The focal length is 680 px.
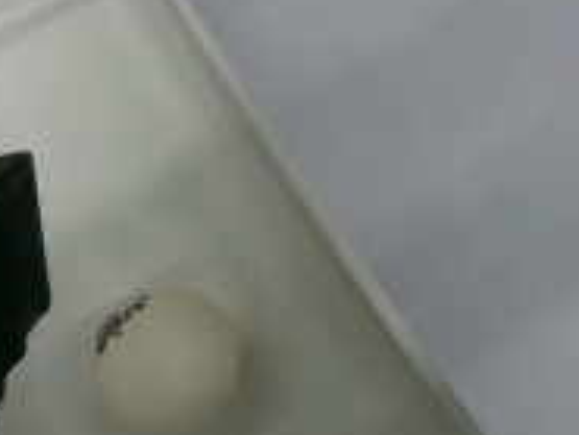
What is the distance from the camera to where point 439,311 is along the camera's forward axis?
21.1cm

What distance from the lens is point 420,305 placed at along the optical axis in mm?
212

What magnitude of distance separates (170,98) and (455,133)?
3.88 inches

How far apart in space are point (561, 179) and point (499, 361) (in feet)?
0.205

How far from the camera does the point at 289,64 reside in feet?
0.780

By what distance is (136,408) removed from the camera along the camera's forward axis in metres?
0.179

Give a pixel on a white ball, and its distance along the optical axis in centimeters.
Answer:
(164,358), 17.9 centimeters

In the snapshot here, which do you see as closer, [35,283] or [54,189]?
[35,283]

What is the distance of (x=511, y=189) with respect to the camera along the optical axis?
0.219 m

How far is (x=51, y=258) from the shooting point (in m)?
0.226

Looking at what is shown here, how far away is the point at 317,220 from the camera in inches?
4.93

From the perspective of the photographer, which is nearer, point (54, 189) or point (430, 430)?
point (430, 430)

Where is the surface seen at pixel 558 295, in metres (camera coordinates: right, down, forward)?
(0.083, 0.024, 0.209)

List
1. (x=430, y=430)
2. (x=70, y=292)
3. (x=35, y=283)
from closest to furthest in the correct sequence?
(x=35, y=283) → (x=430, y=430) → (x=70, y=292)

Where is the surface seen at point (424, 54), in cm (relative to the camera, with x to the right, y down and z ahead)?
(4.8, -5.7, 23.4)

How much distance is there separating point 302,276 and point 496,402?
0.224ft

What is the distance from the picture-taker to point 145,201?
0.747 ft

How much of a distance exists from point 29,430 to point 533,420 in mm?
148
